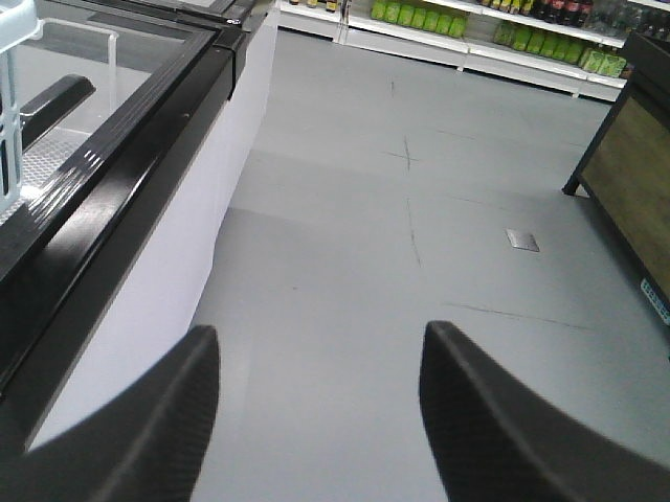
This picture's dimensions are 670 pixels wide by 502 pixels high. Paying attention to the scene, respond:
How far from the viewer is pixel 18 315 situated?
0.32 metres

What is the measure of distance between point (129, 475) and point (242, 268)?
1.58 meters

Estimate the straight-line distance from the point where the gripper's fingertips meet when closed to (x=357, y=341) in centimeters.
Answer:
140.0

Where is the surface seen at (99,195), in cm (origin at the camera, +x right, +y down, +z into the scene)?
(-18.5, -2.7, 43.1)

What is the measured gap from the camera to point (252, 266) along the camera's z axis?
1.64 m

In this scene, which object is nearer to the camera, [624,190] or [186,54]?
[186,54]

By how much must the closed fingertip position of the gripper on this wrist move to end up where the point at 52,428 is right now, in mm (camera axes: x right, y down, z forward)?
(-207, 124, 279)

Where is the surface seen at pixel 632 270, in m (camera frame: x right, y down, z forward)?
(1.244, 0.171, 2.090)

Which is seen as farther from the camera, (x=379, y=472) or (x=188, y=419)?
(x=379, y=472)

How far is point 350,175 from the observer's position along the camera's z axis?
7.344ft

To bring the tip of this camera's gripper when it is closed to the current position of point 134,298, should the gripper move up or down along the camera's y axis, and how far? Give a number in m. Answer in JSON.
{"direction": "down", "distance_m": 0.046}

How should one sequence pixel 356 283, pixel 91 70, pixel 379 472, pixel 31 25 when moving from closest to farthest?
pixel 31 25, pixel 91 70, pixel 379 472, pixel 356 283

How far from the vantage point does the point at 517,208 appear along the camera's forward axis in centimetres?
230.1

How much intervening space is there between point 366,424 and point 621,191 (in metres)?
1.52

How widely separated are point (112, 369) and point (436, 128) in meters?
2.56

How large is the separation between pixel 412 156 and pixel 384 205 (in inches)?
20.34

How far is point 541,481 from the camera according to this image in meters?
0.06

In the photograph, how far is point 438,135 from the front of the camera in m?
2.77

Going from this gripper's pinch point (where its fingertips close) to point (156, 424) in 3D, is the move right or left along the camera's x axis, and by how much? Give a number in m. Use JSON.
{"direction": "left", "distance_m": 0.024}

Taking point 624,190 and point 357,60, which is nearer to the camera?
point 624,190

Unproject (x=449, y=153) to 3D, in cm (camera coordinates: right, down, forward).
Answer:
(64.1, -37.8, 261.4)

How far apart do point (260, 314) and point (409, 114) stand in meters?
1.81

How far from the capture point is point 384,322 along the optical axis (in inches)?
61.67

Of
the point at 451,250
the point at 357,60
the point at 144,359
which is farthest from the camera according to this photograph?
the point at 357,60

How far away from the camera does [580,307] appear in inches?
71.88

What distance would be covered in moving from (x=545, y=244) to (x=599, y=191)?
399 millimetres

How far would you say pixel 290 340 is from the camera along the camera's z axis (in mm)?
1437
